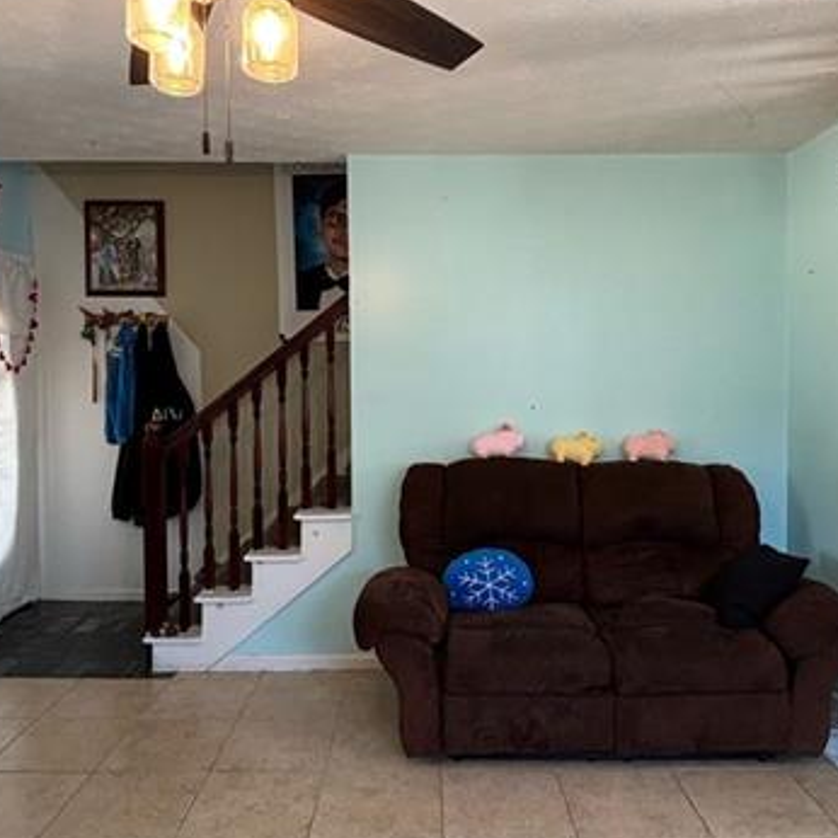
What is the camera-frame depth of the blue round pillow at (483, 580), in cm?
320.2
